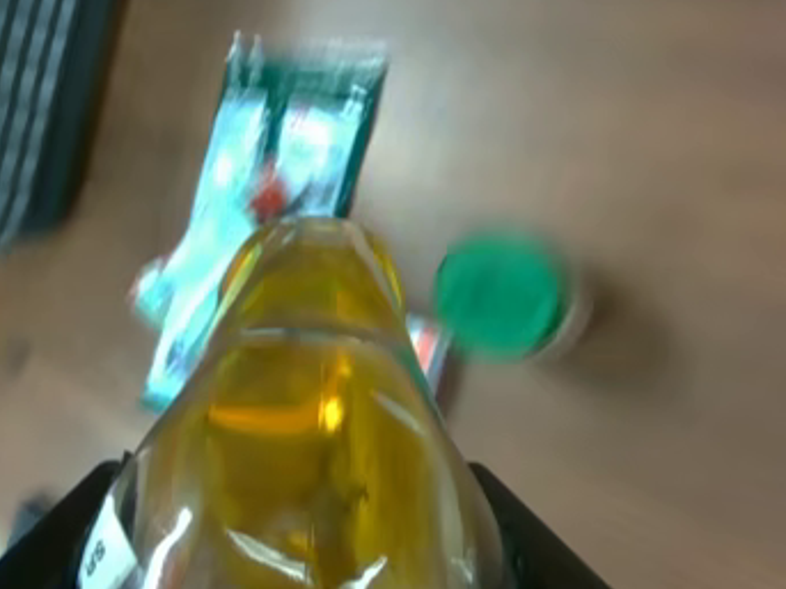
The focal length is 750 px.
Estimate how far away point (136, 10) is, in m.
0.68
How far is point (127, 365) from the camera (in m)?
0.63
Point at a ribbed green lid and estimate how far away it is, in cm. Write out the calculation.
Position in the image: (500, 296)
Edge pixels: (434, 294), (567, 294)
Span in the image = 567 - 434 = 133 px
Real span ~ 6.7 cm
Depth = focal length * real span / span in the image = 750 * 6.7 / 133 = 37.8 cm
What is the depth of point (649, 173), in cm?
42.5
